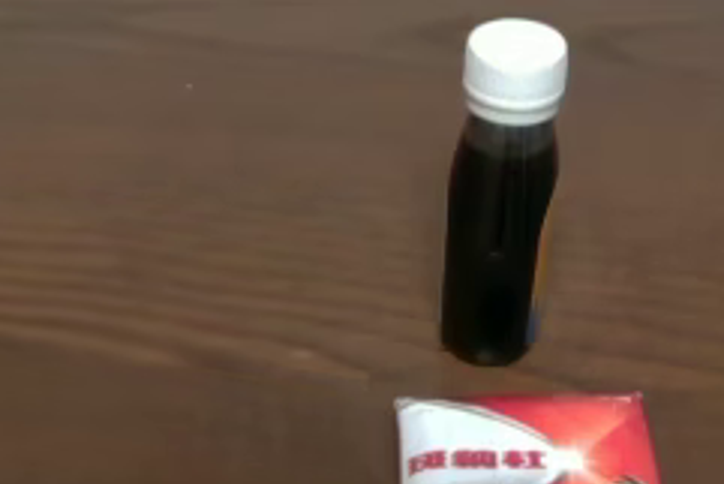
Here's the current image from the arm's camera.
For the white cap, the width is 2.9 cm.
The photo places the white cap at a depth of 28.0 cm.
